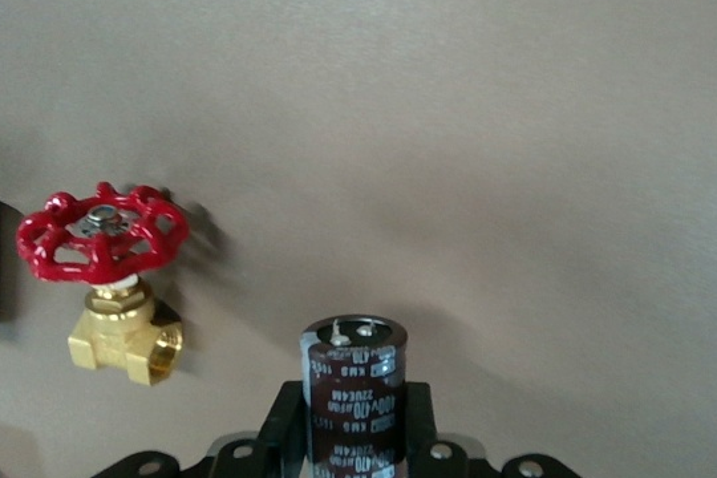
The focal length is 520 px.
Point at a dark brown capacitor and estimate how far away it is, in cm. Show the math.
Position in the image: (353, 409)
Endpoints: (307, 409), (404, 409)
Span in pixels = 404 − 307 = 97 px
True span ≈ 2.8 cm
Depth = focal length × true span ÷ span in pixels = 520 × 2.8 ÷ 97 = 15.0 cm
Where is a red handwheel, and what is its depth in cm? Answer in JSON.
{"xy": [105, 271], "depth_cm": 15.8}
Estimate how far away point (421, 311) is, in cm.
19.0
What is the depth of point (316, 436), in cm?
14.6
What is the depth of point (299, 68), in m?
0.18
